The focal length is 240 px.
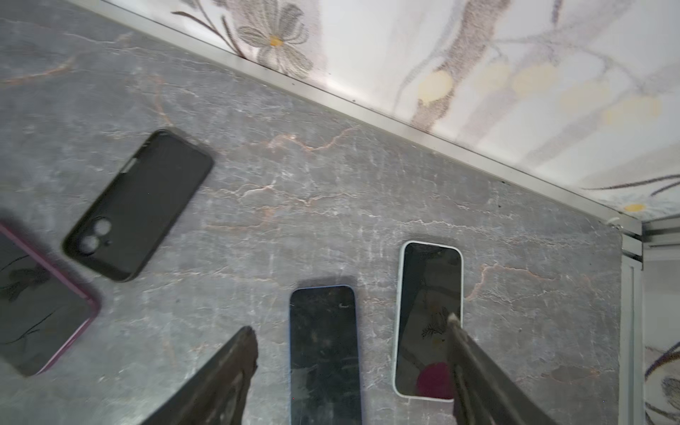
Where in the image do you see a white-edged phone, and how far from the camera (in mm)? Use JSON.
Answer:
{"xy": [429, 316], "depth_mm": 264}

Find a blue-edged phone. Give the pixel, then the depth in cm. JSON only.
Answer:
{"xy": [324, 353], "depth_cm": 24.4}

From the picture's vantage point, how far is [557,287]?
302mm

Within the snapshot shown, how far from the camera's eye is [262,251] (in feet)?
0.87

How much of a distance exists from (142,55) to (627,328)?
693 millimetres

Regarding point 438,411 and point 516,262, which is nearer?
point 438,411

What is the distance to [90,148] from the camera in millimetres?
268

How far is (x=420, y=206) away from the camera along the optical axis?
0.30 meters

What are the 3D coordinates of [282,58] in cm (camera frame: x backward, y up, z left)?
(-32.5, 18.5, 9.1)

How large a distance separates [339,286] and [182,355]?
0.17m

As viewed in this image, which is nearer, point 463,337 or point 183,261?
point 463,337

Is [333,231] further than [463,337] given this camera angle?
Yes

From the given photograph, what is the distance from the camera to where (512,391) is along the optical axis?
0.211 ft

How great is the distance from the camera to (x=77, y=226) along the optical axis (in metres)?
0.24

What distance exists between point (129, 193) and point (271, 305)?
0.626 ft

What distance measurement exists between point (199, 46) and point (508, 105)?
1.332 feet

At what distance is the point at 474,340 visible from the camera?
0.28 m

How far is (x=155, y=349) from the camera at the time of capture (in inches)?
9.18

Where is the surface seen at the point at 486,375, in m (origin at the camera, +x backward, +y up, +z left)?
(-0.069, -0.046, -0.039)
